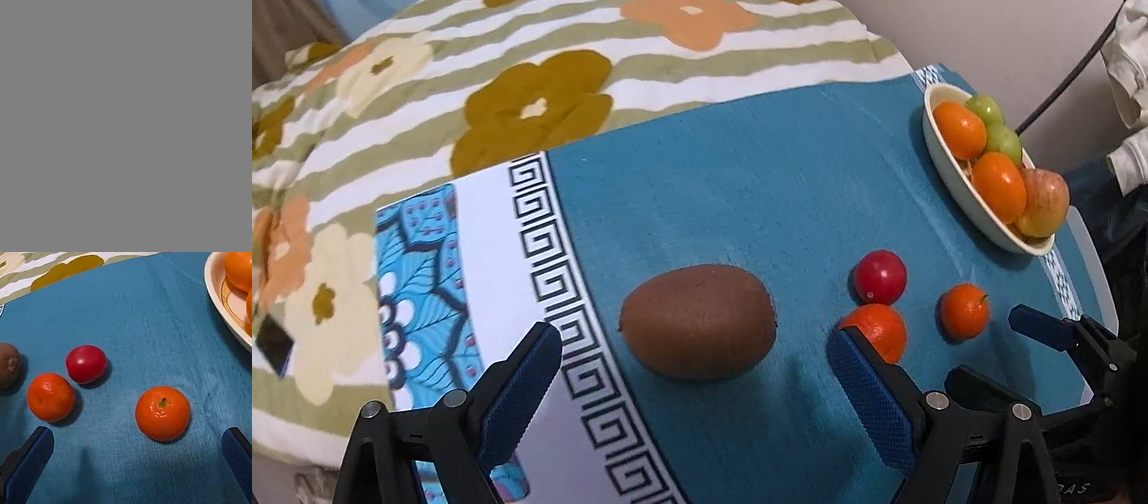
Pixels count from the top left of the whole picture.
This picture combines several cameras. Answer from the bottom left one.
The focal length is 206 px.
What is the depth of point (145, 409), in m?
0.122
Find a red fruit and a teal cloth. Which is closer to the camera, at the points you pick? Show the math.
Red fruit: at (85, 363), depth ≈ 14.9 cm
Teal cloth: at (169, 316), depth ≈ 18.6 cm
Comparison: 14.9 < 18.6
Closer to the camera: red fruit
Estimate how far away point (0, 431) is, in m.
0.155
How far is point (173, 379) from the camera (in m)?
0.156
